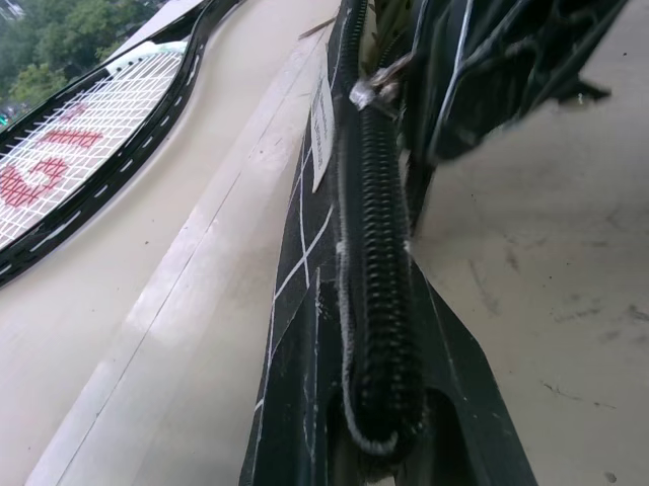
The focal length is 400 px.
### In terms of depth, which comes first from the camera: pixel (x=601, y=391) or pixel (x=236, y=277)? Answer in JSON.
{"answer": "pixel (x=601, y=391)"}

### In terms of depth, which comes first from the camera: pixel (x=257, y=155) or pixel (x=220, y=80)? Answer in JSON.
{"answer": "pixel (x=257, y=155)"}

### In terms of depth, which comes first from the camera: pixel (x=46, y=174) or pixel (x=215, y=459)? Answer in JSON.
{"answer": "pixel (x=215, y=459)"}

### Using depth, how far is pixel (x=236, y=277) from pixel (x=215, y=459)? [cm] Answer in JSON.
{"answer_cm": 7.6}

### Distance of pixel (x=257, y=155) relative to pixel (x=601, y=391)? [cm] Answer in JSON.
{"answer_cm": 20.2}

